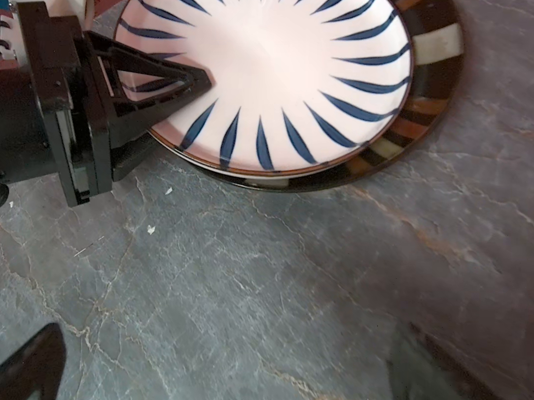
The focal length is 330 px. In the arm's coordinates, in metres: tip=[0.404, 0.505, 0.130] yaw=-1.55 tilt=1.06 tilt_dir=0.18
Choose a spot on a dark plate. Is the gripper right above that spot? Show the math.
Dark plate: at (429, 41)
Where the gripper would land: (269, 362)
Error right in the picture ≈ 0.128 m
Error up in the picture ≈ 0.172 m
Picture right, in the arm's axes = (cos(yaw), sin(yaw)) = (cos(-1.55), sin(-1.55)) = (0.021, -1.000)
Picture up, in the arm's axes = (-sin(yaw), cos(yaw)) = (1.000, 0.021)
Move = error right * picture right + error up * picture up = 0.128 * (0.021, -1.000) + 0.172 * (1.000, 0.021) = (0.175, -0.124) m
New position = tip + move = (0.404, 0.505) + (0.175, -0.124) = (0.579, 0.381) m
Length of the move = sqrt(0.175^2 + (-0.124)^2) = 0.214 m
Lined up (within 0.02 m)? 0.214 >= 0.02, so no
